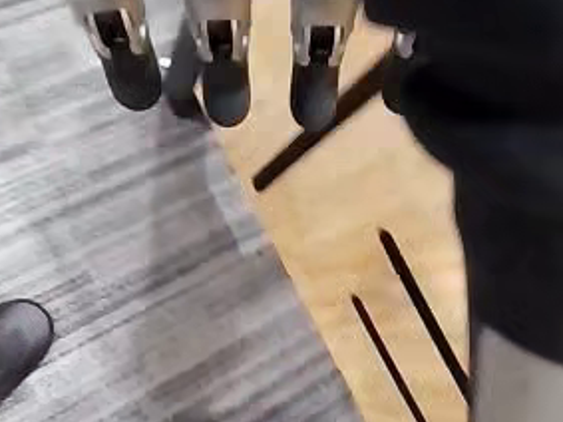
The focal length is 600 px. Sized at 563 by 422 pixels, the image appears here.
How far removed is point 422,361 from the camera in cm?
47.3

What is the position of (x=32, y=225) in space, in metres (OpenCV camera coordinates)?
(-0.253, 0.016, 0.616)

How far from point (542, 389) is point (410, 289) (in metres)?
0.375

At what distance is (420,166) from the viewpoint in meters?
0.369

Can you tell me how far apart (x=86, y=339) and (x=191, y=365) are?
0.111 m

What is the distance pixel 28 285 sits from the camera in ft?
1.970

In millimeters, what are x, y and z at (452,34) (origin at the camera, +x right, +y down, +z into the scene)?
(18, -18, 65)

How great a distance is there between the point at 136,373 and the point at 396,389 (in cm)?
26.5

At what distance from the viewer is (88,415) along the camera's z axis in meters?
0.585

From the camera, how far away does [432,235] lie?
0.391 metres

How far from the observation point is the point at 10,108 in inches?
25.24

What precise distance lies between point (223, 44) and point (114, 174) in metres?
0.511

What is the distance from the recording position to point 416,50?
73 mm

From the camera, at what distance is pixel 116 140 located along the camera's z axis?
66.3cm

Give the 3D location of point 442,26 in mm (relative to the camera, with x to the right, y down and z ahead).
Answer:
(17, -19, 65)

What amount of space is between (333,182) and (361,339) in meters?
0.184

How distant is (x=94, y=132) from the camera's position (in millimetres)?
659

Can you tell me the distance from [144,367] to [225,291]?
117 mm
